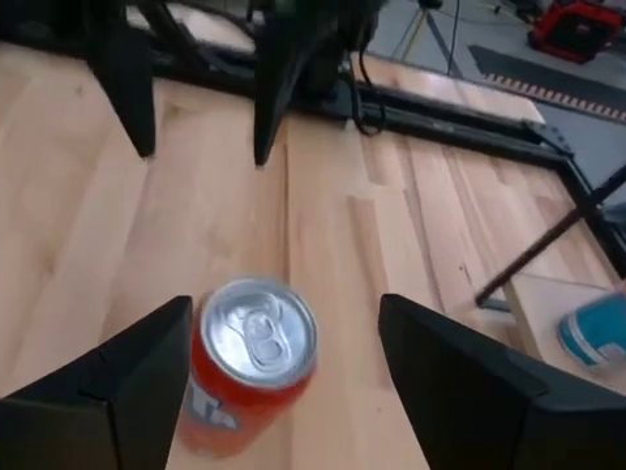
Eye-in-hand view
Left or right: which way must the jaws travel to line up with the can at (614, 330)? Return JSON. Answer: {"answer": "right"}
What's the along-axis gap between the gripper tips and the can at (614, 330)? (in m) Return JSON. Answer: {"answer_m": 0.156}
